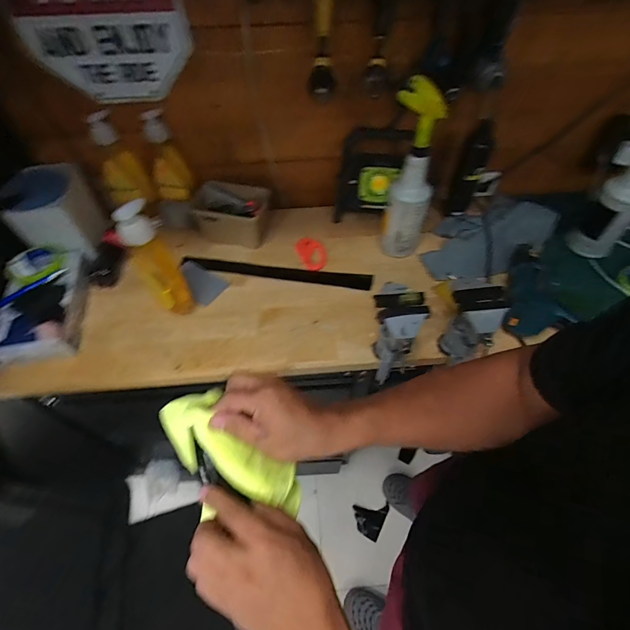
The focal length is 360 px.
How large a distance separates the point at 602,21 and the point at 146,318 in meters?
0.999

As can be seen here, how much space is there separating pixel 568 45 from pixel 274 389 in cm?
79.9

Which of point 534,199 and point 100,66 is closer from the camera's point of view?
point 100,66

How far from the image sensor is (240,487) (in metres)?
0.335

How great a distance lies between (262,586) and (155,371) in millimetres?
450

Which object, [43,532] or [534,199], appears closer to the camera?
[534,199]

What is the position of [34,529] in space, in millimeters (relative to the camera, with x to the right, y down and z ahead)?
(-839, 641, 1064)

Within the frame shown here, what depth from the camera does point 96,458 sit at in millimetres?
1191

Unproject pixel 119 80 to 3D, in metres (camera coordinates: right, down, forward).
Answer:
(-0.378, -0.454, 0.687)

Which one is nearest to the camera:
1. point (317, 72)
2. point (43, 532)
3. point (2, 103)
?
point (317, 72)

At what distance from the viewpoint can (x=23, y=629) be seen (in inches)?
39.57

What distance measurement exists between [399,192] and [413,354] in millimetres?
306

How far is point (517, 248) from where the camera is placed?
0.755 meters

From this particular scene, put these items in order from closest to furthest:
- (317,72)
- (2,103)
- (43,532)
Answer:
(317,72)
(2,103)
(43,532)

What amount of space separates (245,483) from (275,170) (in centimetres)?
72.8

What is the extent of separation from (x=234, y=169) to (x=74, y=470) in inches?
42.16

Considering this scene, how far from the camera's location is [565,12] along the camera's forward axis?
0.565 meters

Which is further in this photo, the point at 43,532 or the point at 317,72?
the point at 43,532

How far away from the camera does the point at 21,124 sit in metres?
0.738

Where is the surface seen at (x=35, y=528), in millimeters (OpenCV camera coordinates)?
(-838, 640, 1065)

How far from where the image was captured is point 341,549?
114.8 cm

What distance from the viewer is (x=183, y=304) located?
674mm

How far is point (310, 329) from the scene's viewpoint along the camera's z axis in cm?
69.1
